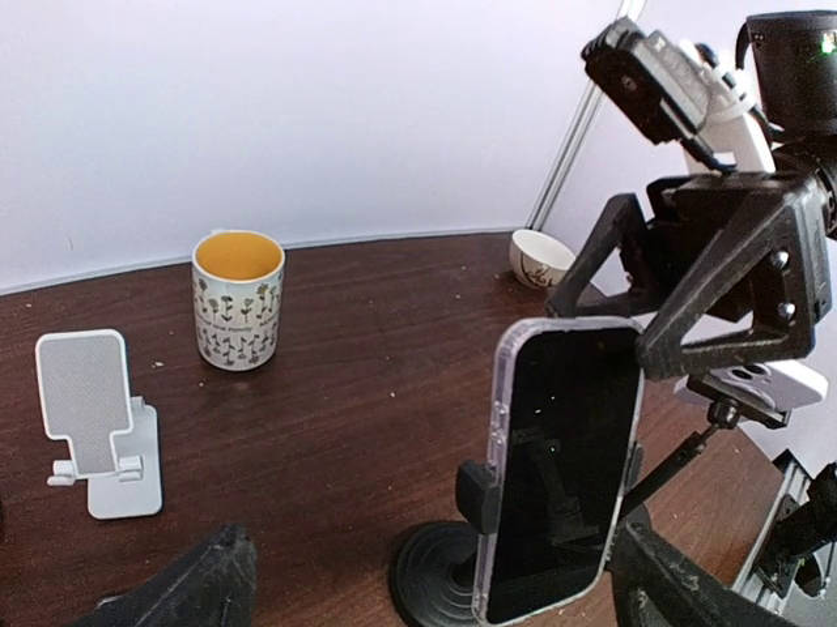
Question: Pulling the mug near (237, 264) to centre it in the picture: is the leading edge its right or left side? Return JSON.
Answer: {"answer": "right"}

Question: If the camera were rotated 180 degrees about its viewing axis, would the mug appear to the right of the gripper? Return JSON.
Answer: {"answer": "yes"}

Question: Moving sideways at a steady speed, the white phone stand near (88, 408) would exit the picture quickest by heading which way, right or left? Return JSON.
Answer: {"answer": "left"}

